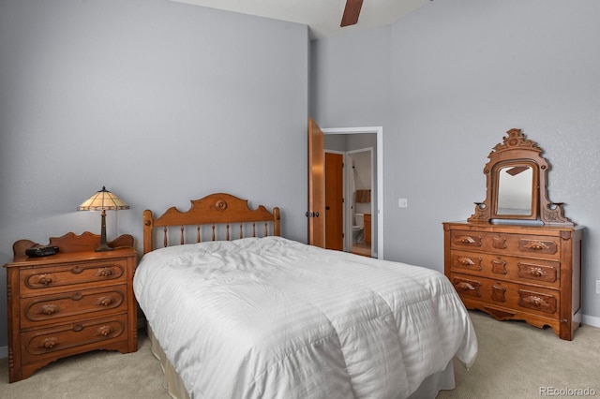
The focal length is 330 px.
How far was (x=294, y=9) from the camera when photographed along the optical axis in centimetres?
361

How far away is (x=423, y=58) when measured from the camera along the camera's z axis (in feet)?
13.2

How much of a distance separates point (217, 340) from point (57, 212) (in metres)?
2.27

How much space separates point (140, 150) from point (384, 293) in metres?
2.54

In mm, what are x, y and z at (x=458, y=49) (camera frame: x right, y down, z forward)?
(1777, -1683, 3727)

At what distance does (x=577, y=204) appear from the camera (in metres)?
2.94

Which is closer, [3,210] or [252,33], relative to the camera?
[3,210]

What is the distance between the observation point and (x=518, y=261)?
2.87 m

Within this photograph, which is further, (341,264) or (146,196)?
(146,196)

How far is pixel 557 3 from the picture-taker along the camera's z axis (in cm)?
303

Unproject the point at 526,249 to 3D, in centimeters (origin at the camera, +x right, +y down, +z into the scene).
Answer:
(192, 42, 282)

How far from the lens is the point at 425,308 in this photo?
168cm

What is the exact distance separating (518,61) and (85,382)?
4472 millimetres

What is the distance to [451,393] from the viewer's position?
1907mm

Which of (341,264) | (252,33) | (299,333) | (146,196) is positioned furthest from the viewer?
(252,33)

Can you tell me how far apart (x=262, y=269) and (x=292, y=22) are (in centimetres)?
306

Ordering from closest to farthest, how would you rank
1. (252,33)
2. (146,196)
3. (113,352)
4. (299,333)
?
(299,333), (113,352), (146,196), (252,33)

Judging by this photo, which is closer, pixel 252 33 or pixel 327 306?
pixel 327 306

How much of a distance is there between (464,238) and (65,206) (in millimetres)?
3562

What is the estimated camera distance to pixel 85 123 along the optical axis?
2840 mm

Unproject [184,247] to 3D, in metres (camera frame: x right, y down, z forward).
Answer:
(-0.97, 0.40, 2.78)

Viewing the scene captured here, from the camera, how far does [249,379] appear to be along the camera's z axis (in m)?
1.09

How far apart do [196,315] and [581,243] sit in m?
3.26
